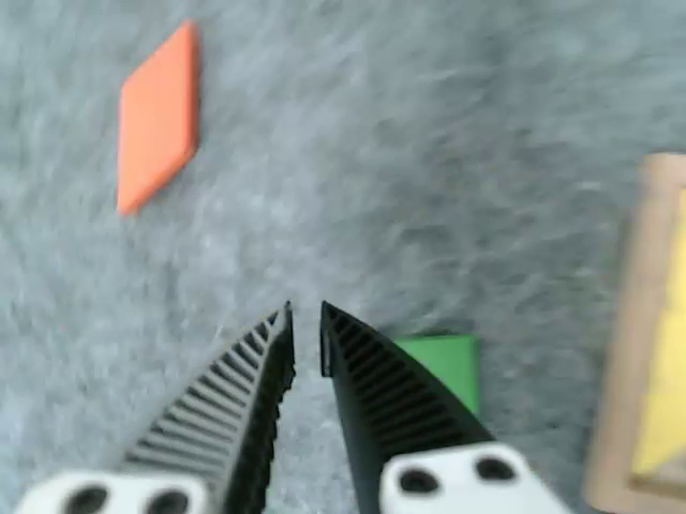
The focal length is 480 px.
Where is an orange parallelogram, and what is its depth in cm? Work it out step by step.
Pixel: (158, 117)
Endpoints: (119, 116), (198, 118)
Size in pixels = sqrt((198 - 119)^2 + (118 - 116)^2) = 79 px
Actual size ≈ 2.8 cm
Distance from the camera = focal length * actual size / size in pixels = 480 * 2.8 / 79 = 17.0 cm
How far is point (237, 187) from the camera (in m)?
0.181
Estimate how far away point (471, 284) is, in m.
0.173
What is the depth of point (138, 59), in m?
0.183
